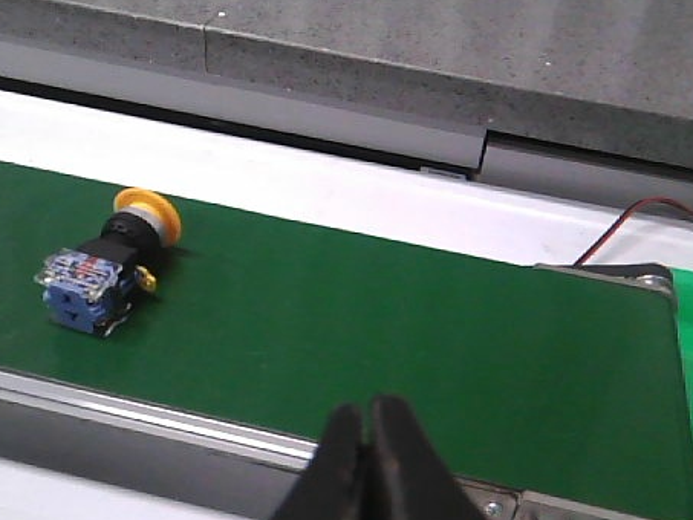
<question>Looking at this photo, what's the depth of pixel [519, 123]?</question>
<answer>22.0 inches</answer>
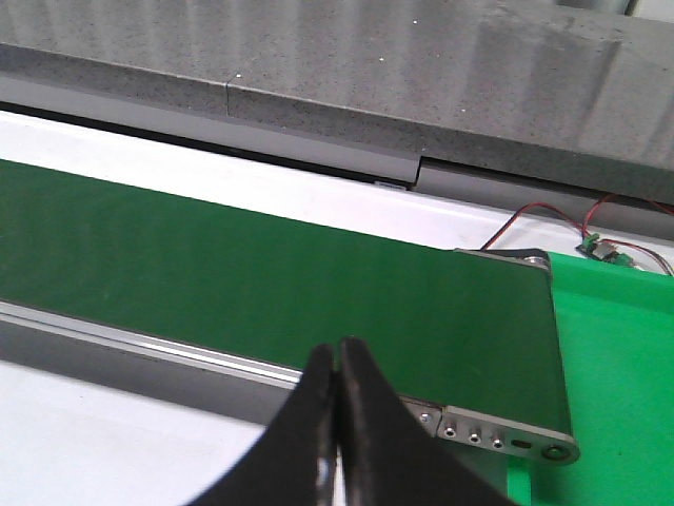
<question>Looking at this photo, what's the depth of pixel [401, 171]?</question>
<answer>24.0 inches</answer>
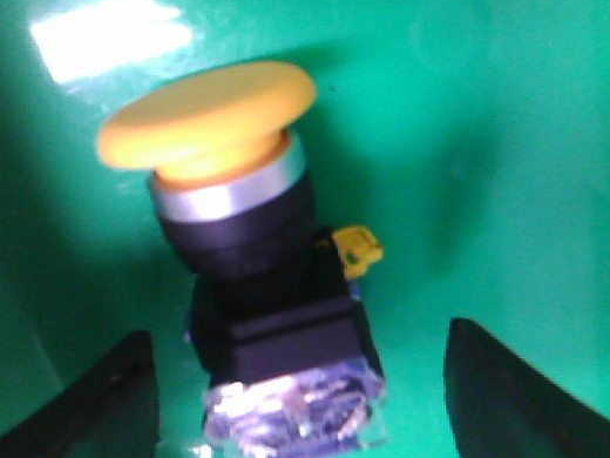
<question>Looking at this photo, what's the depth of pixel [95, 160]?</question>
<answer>4.6 inches</answer>
